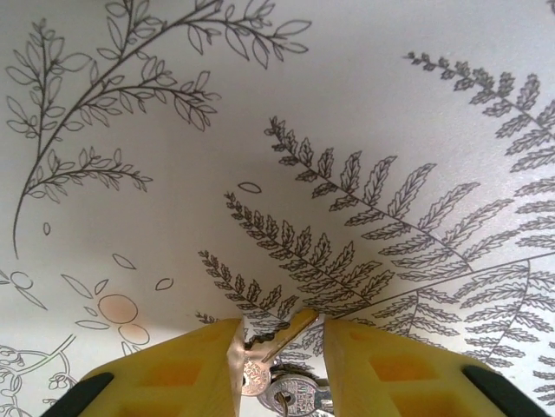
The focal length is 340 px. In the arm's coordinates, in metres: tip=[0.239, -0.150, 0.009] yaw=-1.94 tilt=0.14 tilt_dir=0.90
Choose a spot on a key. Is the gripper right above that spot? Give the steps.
Key: pixel (261, 355)
Going straight down, the gripper lands at: (286, 332)
Offset right in the picture: about -0.008 m
Offset up in the picture: about -0.009 m
Picture right, in the arm's axes = (cos(yaw), sin(yaw)) = (cos(-1.94), sin(-1.94)) = (-0.361, -0.933)
Picture up, in the arm's axes = (-sin(yaw), cos(yaw)) = (0.933, -0.361)
Move = offset right * picture right + offset up * picture up = -0.008 * (-0.361, -0.933) + (-0.009) * (0.933, -0.361) = (-0.006, 0.011) m
New position = tip + move = (0.239, -0.150) + (-0.006, 0.011) = (0.233, -0.139) m
Length of the move = sqrt((-0.006)^2 + 0.011^2) = 0.013 m
Lined up (within 0.02 m)? 0.013 < 0.02, so yes
